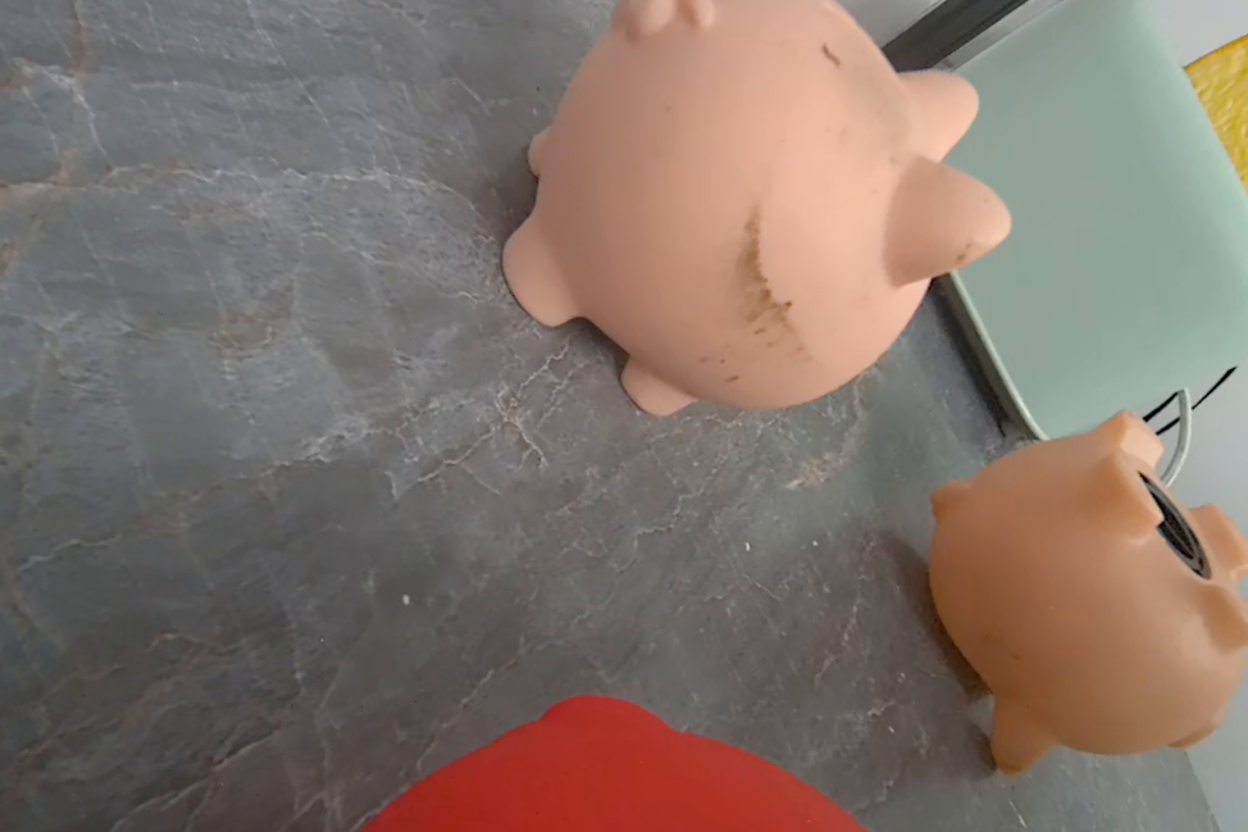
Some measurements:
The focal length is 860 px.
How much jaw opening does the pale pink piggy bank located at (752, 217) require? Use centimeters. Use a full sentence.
The span of the pale pink piggy bank located at (752, 217) from edge to edge is 10.6 cm.

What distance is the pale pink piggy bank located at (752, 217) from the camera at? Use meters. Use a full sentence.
Looking through the camera, the pale pink piggy bank located at (752, 217) is about 0.202 m away.

